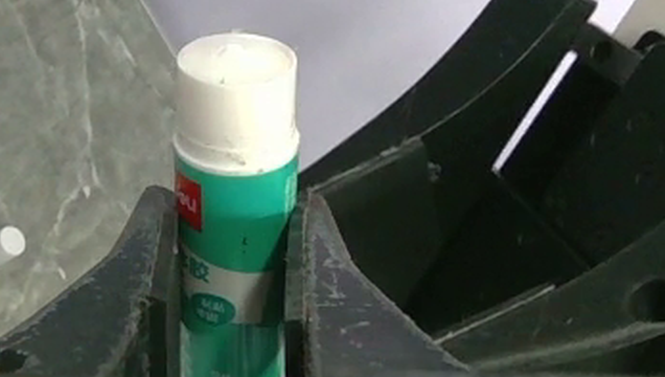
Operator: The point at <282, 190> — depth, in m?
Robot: I'd estimate 0.125 metres.
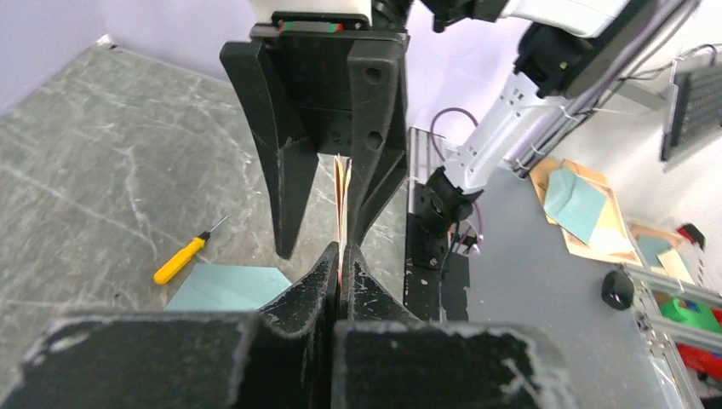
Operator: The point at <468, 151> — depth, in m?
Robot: I'd estimate 0.563 metres.
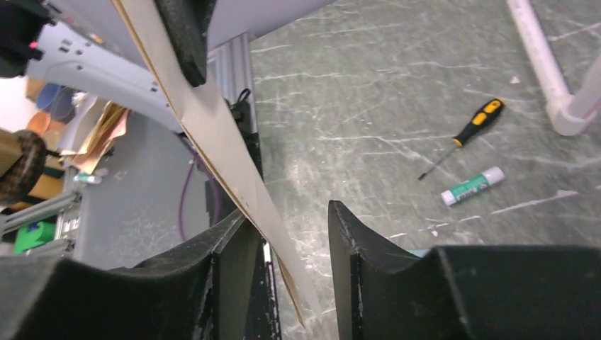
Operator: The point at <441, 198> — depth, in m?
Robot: I'd estimate 0.440 metres.
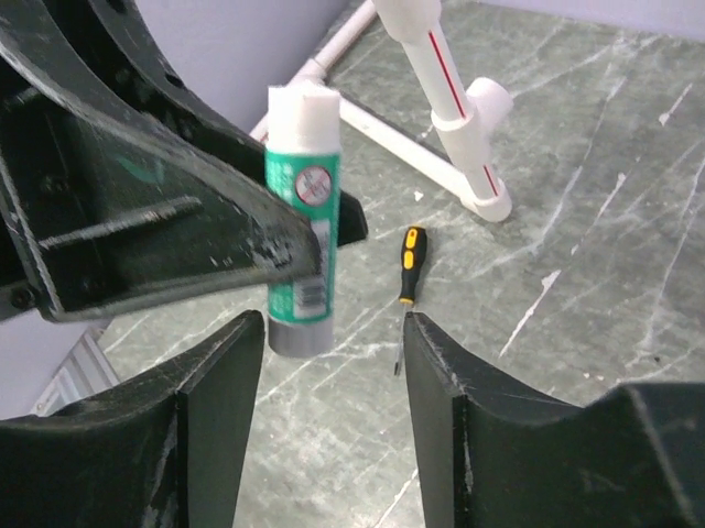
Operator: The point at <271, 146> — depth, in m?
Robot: I'd estimate 0.121 metres.
